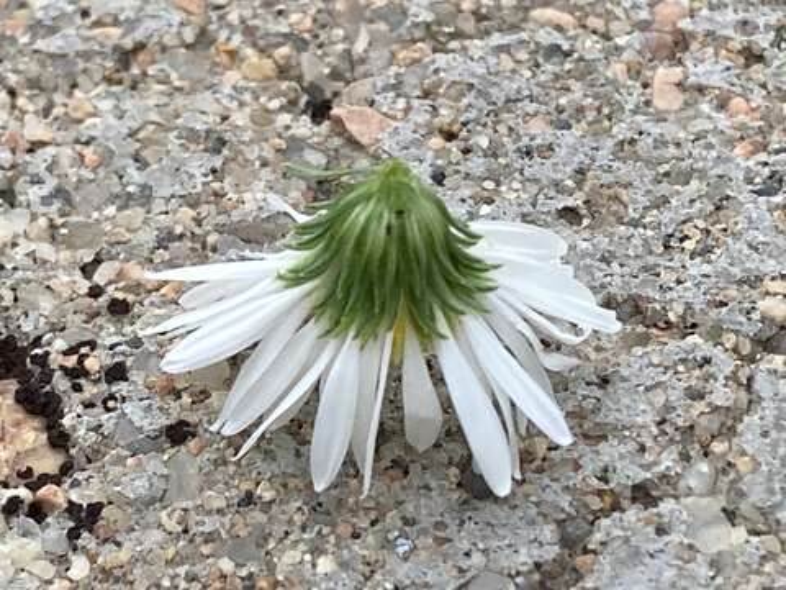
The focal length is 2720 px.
The true width of the green calyx seen at (388, 258) is 1.1 centimeters.
Of the pebble seen at (362, 123) and the white petal seen at (477, 417), the one in front from the camera's view is the white petal.
The width of the flower head seen at (387, 318) is 2.6 centimeters.
